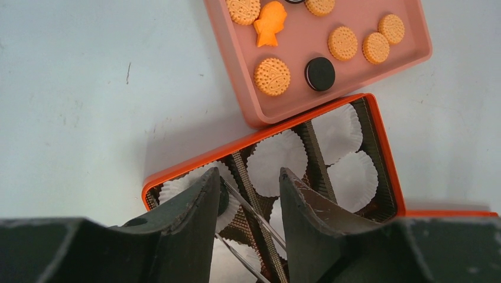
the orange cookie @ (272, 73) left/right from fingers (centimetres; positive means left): -2.8
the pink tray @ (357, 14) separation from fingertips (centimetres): 36.1
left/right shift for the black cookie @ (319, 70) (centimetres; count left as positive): -9.5
